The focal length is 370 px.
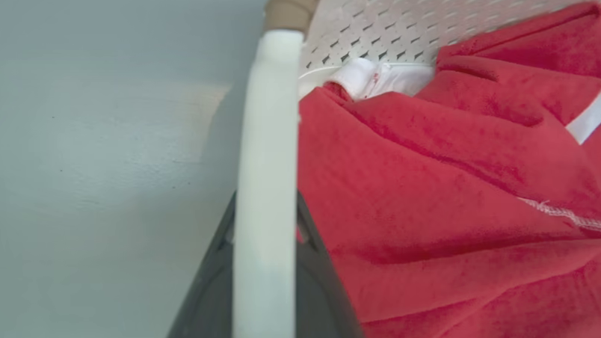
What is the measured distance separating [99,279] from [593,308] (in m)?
0.241

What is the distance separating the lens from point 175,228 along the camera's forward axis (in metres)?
0.214

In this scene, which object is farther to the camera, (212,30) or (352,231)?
(212,30)

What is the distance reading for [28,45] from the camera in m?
0.191

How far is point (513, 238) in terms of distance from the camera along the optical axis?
165mm

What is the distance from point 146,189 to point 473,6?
19.8cm

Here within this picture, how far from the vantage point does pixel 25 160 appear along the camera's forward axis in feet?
0.618

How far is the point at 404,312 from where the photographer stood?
0.145m

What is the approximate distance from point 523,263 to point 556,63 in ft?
0.368

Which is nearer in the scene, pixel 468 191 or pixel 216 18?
pixel 468 191

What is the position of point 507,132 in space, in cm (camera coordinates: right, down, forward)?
(9.3, -1.6, 17.3)

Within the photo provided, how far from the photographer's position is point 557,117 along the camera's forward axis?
0.179m

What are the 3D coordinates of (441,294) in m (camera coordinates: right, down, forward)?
(0.055, 0.049, 0.145)

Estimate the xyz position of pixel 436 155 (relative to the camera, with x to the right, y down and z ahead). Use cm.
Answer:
(6.3, -0.6, 17.7)

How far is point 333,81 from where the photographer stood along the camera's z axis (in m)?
0.211

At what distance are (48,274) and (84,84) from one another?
0.112 metres

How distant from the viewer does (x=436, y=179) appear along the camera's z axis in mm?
170

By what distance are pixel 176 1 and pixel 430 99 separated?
0.156 m

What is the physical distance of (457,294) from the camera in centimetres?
14.4

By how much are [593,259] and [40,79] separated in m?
0.285
